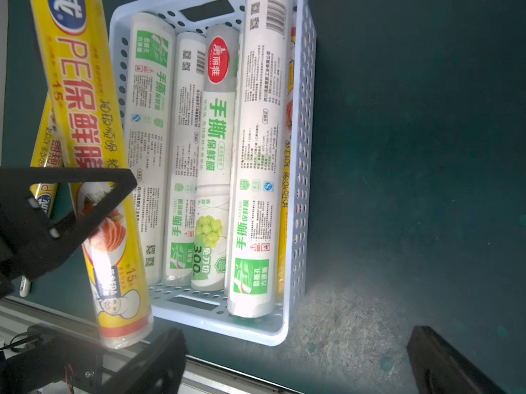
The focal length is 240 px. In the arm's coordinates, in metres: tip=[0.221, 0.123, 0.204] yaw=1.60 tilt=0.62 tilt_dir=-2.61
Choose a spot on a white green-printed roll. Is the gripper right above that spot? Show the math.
White green-printed roll: at (191, 43)
Going straight down, the gripper lands at: (345, 268)
Gap right in the image ≈ -0.180 m
Gap up in the image ≈ 0.257 m
Image right, in the arm's axes = (cos(yaw), sin(yaw)) = (cos(1.60), sin(1.60)) = (-0.029, 1.000)
Image up, in the arm's axes = (-sin(yaw), cos(yaw)) = (-1.000, -0.029)
Move = gap right × image right + gap up × image up = -0.180 × (-0.029, 1.000) + 0.257 × (-1.000, -0.029) = (-0.252, -0.187) m
Target = tip + move = (0.221, 0.123) + (-0.252, -0.187) = (-0.031, -0.064) m
Length of the move = √((-0.252)² + (-0.187)²) = 0.314 m
Lined up (within 0.02 m)? 0.314 ≥ 0.02, so no
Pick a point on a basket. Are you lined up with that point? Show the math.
Basket: at (198, 309)
Going straight down, the gripper lands at: (345, 268)
Gap right in the image ≈ -0.147 m
Gap up in the image ≈ -0.040 m
Image right, in the arm's axes = (cos(yaw), sin(yaw)) = (cos(1.60), sin(1.60)) = (-0.029, 1.000)
Image up, in the arm's axes = (-sin(yaw), cos(yaw)) = (-1.000, -0.029)
Move = gap right × image right + gap up × image up = -0.147 × (-0.029, 1.000) + (-0.040) × (-1.000, -0.029) = (0.044, -0.146) m
Target = tip + move = (0.221, 0.123) + (0.044, -0.146) = (0.265, -0.023) m
Length of the move = √(0.044² + (-0.146)²) = 0.152 m
Lined up (within 0.02 m)? 0.152 ≥ 0.02, so no
